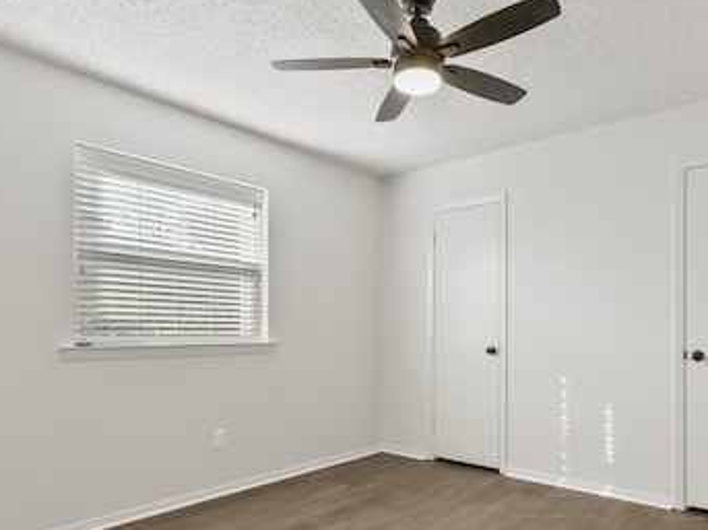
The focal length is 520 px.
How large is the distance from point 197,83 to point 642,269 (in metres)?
3.05

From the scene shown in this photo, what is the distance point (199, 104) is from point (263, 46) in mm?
932

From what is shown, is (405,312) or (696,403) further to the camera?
(405,312)

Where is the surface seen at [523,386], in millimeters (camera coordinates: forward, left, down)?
(3836, -1349, 966)

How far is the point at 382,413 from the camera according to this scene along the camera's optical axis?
4840 millimetres

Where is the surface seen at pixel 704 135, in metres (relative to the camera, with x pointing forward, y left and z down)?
(3.14, -2.24, -0.82)

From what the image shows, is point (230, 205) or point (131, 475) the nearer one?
point (131, 475)

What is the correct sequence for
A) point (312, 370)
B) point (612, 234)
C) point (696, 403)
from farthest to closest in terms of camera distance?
point (312, 370) > point (612, 234) > point (696, 403)

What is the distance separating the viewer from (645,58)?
9.04 feet

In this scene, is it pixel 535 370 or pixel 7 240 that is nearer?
pixel 7 240

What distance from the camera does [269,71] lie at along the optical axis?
314 cm

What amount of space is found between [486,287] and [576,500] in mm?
1779

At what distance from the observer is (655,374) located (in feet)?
10.3

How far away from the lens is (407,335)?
4.74m

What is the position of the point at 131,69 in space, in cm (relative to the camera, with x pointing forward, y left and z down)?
(323, 120, -106)

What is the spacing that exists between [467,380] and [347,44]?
270 centimetres

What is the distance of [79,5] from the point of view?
8.72 feet

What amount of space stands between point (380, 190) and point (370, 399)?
2001 millimetres

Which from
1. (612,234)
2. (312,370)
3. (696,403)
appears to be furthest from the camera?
(312,370)

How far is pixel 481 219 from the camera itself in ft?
14.1

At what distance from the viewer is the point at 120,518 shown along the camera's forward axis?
10.3ft

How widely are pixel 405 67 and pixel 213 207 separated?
2076mm

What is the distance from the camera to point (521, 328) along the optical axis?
3913 millimetres
